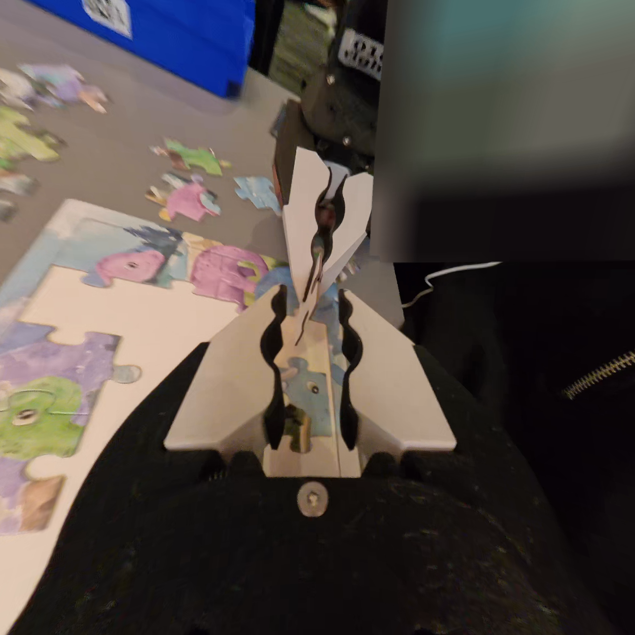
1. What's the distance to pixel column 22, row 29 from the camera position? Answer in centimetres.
26.1
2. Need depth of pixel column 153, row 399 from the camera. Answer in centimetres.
7.4
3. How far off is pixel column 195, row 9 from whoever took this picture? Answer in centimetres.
29.5
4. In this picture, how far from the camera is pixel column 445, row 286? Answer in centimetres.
25.2
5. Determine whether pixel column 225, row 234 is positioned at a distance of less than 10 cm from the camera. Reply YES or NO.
NO
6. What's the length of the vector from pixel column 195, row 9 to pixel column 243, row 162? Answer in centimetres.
16.8
